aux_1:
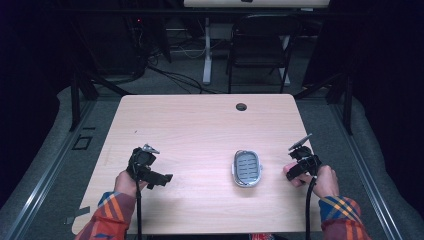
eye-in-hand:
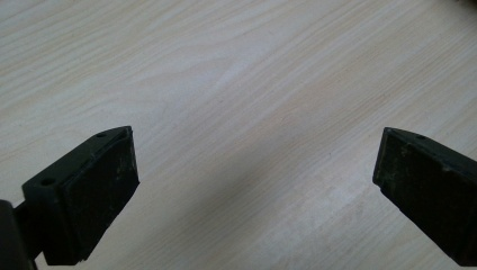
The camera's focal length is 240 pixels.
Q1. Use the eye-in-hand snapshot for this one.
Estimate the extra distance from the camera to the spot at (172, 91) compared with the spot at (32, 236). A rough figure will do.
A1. 115 millimeters

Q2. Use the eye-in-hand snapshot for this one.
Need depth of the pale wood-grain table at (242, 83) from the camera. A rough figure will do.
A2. 179 millimeters

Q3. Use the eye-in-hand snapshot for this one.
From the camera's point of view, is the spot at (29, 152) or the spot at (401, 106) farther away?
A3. the spot at (401, 106)

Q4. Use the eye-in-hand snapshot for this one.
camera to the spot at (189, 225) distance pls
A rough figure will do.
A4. 153 millimeters

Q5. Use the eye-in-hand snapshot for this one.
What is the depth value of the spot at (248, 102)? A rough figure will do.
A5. 176 millimeters

